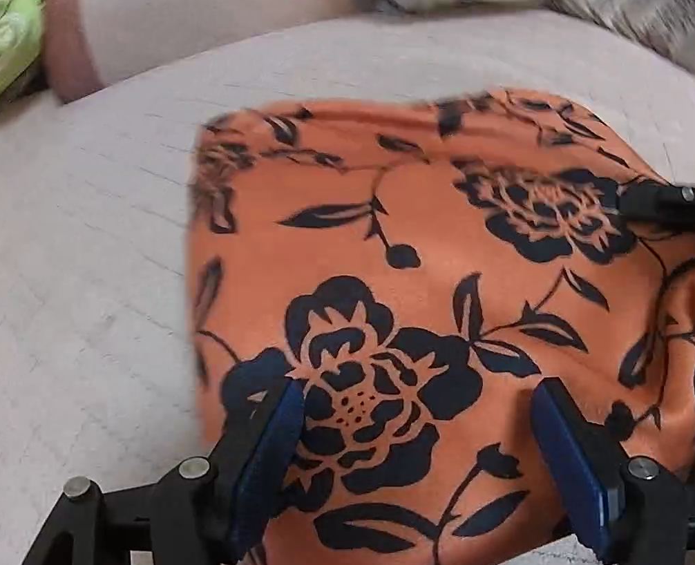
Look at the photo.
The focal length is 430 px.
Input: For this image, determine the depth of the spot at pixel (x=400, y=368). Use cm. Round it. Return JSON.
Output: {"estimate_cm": 13}
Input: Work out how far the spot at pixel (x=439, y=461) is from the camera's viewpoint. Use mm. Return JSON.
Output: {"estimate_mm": 109}
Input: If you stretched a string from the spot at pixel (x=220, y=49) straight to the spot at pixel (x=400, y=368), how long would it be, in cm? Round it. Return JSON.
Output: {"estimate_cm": 55}
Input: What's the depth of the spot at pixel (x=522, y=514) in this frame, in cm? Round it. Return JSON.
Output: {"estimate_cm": 10}
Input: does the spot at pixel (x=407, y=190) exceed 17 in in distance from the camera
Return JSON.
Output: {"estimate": false}
